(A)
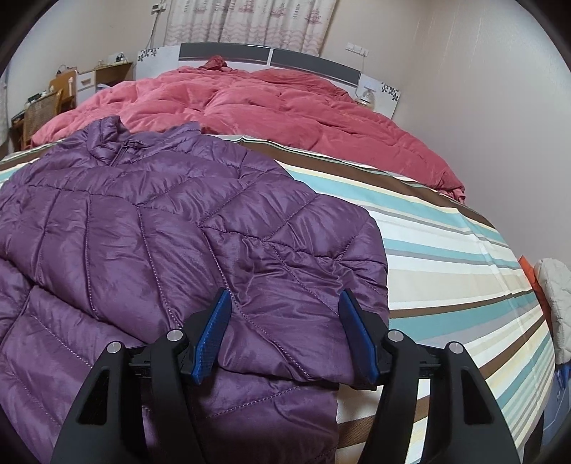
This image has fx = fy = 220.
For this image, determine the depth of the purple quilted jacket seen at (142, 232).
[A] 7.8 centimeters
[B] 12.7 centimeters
B
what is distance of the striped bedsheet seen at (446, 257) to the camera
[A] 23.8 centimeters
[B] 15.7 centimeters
A
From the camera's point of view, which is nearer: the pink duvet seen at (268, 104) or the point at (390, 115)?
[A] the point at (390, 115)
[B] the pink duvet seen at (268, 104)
B
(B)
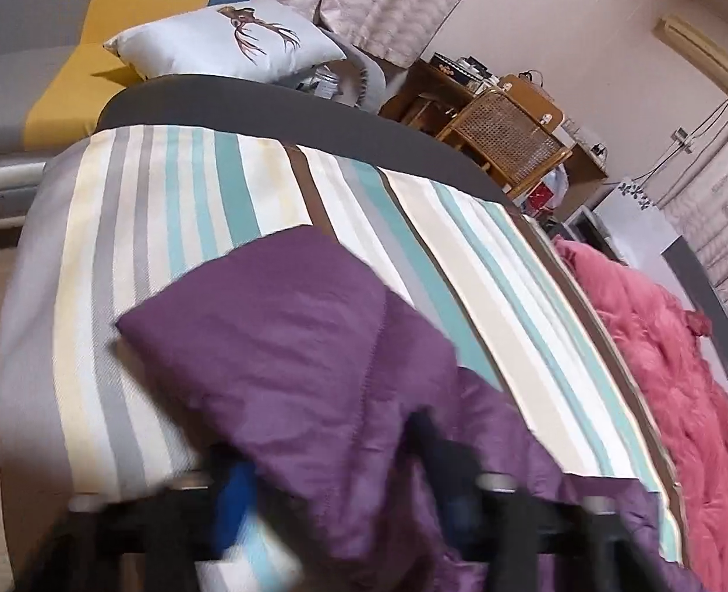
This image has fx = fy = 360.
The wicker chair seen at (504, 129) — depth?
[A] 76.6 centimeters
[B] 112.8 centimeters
B
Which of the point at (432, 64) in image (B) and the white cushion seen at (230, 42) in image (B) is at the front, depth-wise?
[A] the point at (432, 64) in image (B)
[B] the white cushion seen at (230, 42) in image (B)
B
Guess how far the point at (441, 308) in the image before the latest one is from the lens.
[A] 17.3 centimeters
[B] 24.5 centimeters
A
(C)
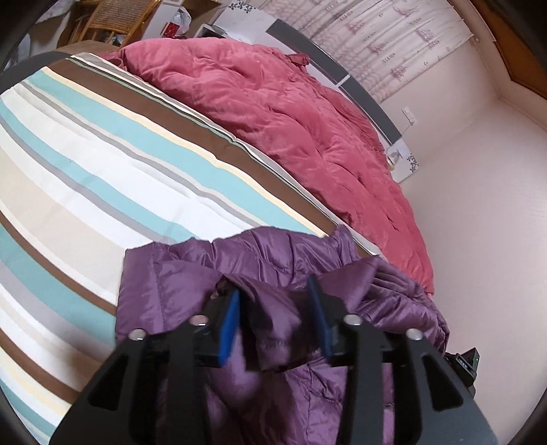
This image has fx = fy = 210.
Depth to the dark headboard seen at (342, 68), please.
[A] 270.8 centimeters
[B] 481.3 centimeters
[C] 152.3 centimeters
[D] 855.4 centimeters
C
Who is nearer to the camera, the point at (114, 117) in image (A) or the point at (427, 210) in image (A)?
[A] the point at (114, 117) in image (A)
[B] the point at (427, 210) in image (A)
A
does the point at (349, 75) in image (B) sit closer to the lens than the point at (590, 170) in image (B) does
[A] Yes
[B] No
A
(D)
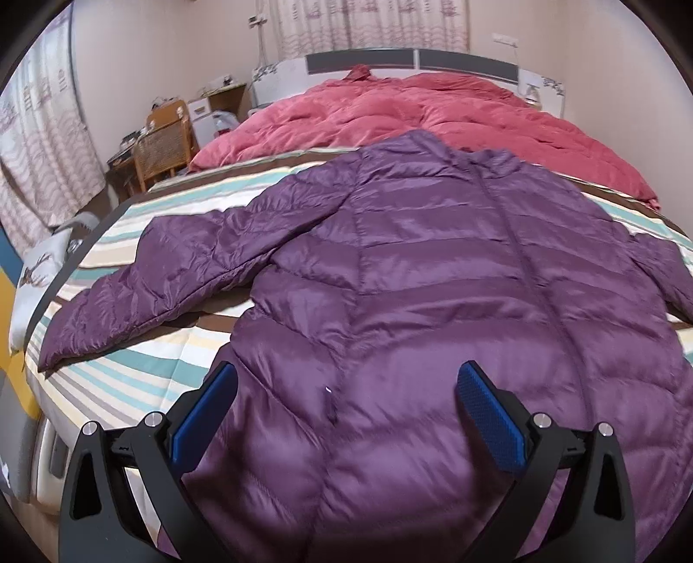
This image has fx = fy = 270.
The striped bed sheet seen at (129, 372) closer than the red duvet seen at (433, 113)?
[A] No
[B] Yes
B
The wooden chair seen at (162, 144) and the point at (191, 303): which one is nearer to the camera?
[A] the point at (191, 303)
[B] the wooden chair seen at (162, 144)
A
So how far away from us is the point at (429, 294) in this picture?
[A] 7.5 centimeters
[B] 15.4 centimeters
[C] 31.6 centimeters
B
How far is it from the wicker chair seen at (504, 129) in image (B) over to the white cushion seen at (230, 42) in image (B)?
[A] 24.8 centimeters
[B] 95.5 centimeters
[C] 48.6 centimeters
B
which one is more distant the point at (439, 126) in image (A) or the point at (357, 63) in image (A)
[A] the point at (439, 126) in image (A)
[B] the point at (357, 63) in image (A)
B
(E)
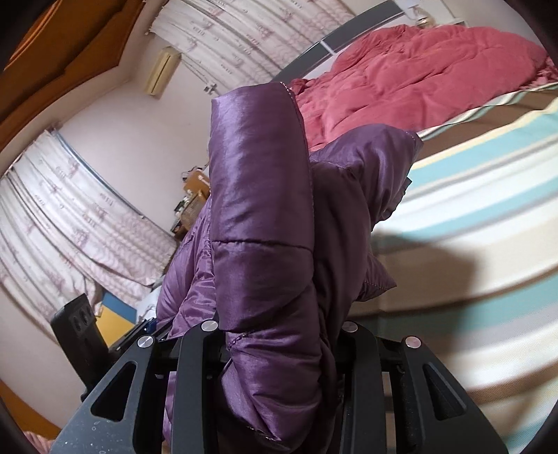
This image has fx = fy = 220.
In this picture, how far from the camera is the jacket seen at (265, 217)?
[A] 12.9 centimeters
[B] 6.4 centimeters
B
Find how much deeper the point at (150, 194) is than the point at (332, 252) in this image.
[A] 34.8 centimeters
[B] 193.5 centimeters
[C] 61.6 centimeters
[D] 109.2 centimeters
B
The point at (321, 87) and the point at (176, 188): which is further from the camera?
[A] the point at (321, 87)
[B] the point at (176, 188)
B
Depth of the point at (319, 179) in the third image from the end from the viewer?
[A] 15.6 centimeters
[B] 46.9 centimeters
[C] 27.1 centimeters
B
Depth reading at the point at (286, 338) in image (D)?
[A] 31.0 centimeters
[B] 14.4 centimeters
B
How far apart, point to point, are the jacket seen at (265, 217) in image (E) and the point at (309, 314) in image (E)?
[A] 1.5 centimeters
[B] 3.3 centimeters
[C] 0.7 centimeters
B
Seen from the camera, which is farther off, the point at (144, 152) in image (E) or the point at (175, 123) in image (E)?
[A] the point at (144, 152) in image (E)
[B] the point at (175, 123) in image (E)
B
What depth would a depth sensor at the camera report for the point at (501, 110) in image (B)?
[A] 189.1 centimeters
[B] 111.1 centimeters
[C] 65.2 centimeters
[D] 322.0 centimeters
B
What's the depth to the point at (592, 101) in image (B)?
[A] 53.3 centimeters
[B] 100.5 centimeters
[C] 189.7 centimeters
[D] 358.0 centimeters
C
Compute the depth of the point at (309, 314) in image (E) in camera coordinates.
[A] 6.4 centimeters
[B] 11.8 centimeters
A
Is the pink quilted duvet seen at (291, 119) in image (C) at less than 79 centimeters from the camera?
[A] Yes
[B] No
A
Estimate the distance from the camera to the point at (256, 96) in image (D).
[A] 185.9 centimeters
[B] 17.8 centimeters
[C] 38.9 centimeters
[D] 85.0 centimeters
A
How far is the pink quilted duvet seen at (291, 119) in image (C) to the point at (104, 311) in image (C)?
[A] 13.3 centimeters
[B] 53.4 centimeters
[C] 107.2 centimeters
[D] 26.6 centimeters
B
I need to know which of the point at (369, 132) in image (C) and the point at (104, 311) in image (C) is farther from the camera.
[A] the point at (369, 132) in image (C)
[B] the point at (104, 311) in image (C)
A
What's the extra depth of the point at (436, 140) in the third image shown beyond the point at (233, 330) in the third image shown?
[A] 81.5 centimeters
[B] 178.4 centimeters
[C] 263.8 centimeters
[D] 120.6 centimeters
B
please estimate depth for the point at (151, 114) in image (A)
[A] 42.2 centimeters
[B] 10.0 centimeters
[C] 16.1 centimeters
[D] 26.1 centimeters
A
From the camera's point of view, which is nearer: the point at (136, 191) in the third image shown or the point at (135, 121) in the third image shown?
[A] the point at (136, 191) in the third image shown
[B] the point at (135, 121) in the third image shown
A
